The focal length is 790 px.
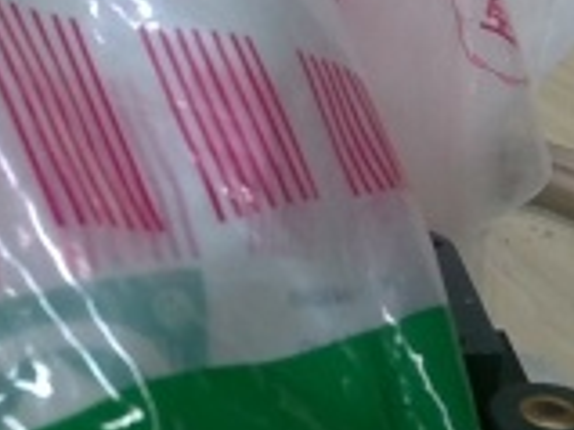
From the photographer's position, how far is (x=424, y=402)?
2.90 inches

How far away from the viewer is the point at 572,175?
0.411ft

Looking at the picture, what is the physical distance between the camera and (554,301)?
0.23 metres

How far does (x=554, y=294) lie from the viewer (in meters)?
0.23

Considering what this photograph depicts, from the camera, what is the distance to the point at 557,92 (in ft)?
0.94

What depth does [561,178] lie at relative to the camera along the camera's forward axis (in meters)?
0.13
